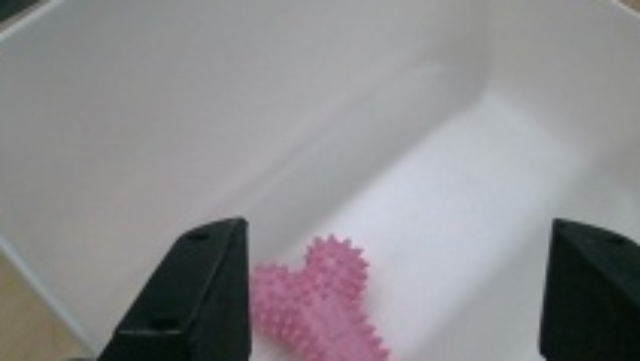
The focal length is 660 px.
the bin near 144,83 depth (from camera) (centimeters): 23.3
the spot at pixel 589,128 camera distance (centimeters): 33.4
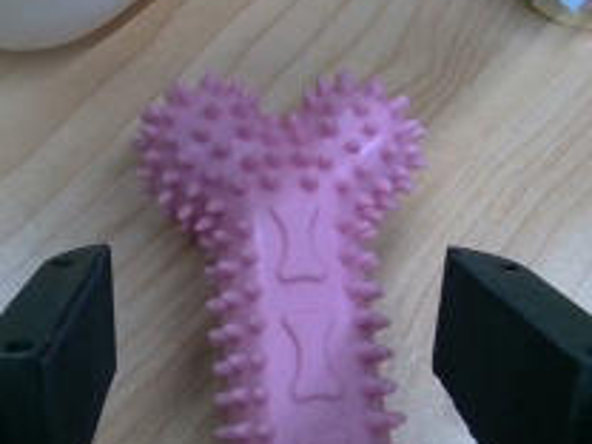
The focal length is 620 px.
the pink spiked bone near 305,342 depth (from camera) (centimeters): 10.5
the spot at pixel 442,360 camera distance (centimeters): 10.2
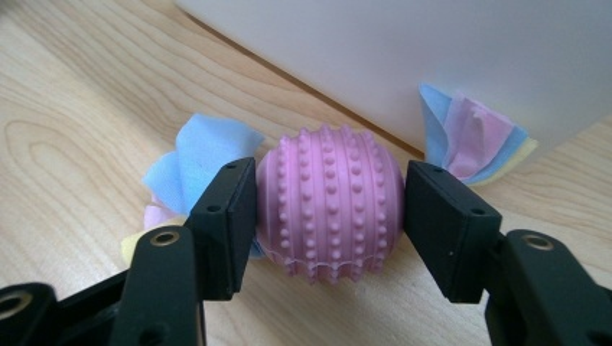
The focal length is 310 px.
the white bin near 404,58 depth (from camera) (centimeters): 11.9
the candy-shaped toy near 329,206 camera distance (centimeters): 8.9
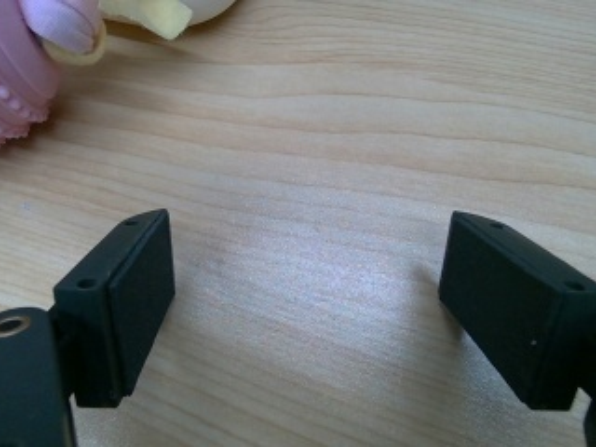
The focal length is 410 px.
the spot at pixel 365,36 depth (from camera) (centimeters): 15.4
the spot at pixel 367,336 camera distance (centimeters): 9.9
